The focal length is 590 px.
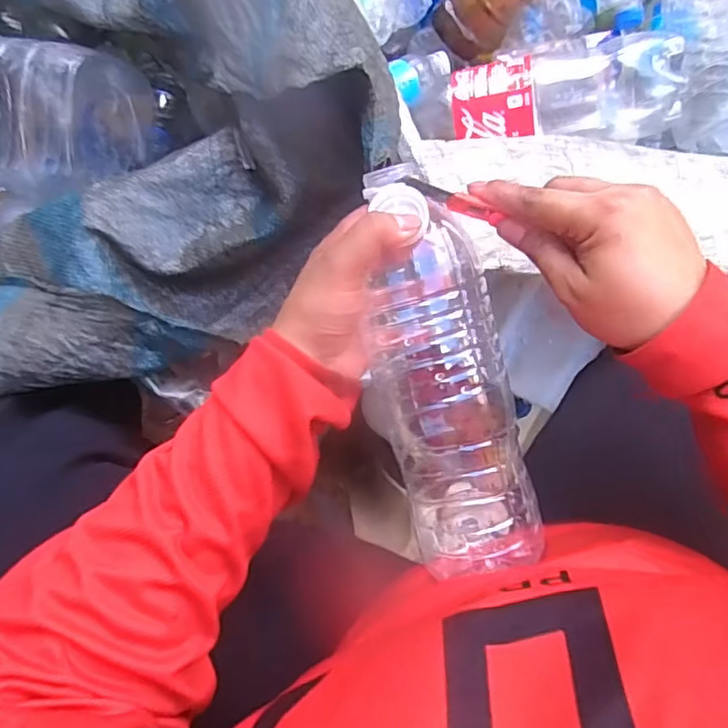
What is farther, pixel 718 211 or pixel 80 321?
pixel 718 211

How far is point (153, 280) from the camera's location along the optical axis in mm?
535

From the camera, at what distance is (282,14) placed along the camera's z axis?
424 mm

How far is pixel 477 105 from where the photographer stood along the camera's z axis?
2.009ft

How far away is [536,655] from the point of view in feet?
0.780

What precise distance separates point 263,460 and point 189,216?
305mm

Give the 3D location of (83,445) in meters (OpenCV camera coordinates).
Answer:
(-0.190, 0.054, 0.403)

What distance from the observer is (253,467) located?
292 mm

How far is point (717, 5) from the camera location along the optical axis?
0.616 meters

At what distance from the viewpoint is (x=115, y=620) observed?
265mm

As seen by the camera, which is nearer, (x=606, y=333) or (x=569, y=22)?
(x=606, y=333)

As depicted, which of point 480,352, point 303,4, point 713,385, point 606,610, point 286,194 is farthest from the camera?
point 286,194

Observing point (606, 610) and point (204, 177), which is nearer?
point (606, 610)

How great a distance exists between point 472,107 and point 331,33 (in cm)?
25.8

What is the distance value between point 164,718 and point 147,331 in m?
0.284

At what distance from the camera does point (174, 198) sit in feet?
1.695

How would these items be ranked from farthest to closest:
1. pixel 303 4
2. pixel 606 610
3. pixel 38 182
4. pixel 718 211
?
pixel 38 182
pixel 718 211
pixel 303 4
pixel 606 610

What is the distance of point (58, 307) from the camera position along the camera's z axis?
0.491 m

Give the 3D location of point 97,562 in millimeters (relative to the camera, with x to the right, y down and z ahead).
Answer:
(-121, 89, 272)

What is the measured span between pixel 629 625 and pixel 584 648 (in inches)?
0.76

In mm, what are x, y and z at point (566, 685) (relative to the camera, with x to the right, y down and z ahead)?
(75, 119, 224)

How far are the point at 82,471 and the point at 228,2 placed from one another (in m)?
0.367

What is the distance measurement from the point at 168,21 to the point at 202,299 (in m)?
0.252
